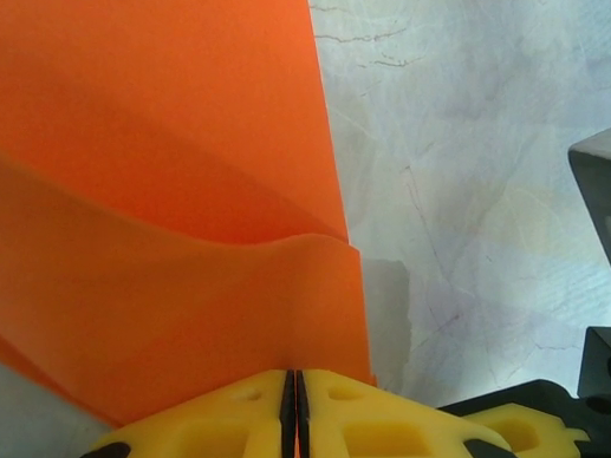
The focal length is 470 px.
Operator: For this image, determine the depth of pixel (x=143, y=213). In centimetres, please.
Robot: 6.7 centimetres
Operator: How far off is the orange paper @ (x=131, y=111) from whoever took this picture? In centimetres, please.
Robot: 6.2 centimetres
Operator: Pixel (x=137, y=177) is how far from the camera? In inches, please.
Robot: 2.6 inches
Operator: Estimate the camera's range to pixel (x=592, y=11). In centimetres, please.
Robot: 17.5 centimetres
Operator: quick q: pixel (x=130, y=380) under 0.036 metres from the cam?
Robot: no
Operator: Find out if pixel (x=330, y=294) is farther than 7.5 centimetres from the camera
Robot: yes
